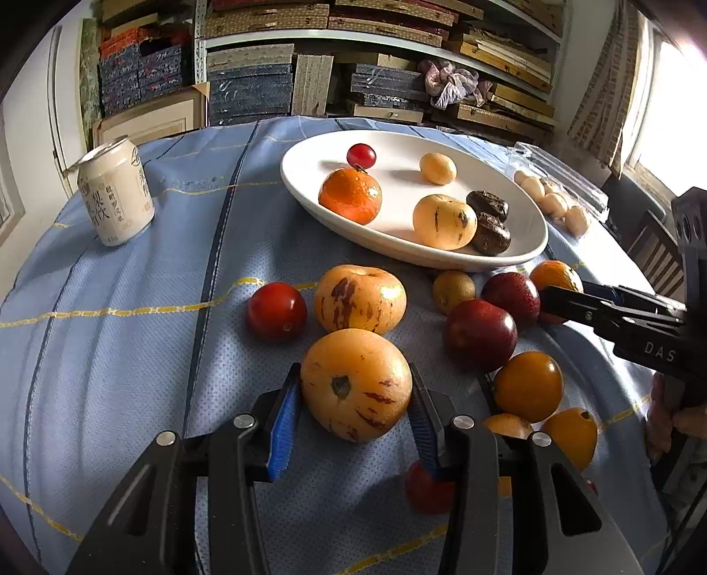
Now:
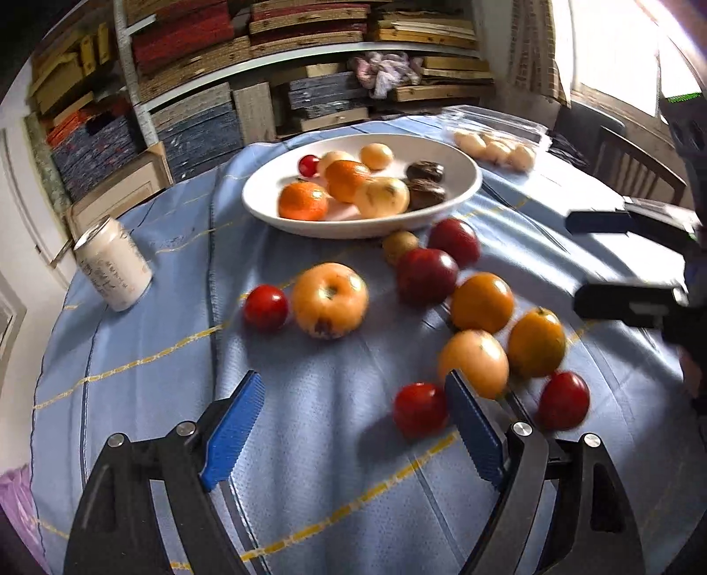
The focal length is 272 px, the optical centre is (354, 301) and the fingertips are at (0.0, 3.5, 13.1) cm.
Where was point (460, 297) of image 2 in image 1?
[512, 374]
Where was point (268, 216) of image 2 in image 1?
[305, 196]
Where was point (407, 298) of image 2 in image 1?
[455, 355]
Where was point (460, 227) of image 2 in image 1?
[527, 286]
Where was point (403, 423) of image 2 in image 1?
[414, 495]
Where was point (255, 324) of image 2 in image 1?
[261, 328]
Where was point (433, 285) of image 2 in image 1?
[488, 350]
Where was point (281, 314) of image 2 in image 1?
[295, 323]
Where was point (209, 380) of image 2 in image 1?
[187, 364]
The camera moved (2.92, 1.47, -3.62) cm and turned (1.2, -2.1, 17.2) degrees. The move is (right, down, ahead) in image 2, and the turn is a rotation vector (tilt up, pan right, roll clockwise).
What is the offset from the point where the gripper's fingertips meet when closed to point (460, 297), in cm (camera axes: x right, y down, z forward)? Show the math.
Match in image 1: (512, 374)
Lens distortion: too large to triangulate
Depth ~ 15.1 cm
Right of the camera ~ 6.2 cm
Down from the camera ~ -0.2 cm
From the fingertips = (right, down, depth) - fingertips = (6.2, -0.2, 15.1) - (0.0, 3.5, 13.1) = (6.2, -3.7, 2.0) cm
Between the fingers? no
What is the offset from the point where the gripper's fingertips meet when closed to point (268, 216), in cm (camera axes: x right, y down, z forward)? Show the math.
Match in image 1: (305, 196)
Lens distortion: too large to triangulate
Depth ~ 20.6 cm
Right of the camera ~ -7.0 cm
Down from the camera ~ -6.9 cm
From the fingertips = (right, down, depth) - fingertips = (-7.0, -6.9, 20.6) - (0.0, 3.5, 13.1) = (-7.0, -10.4, 7.5) cm
Between the fingers? no
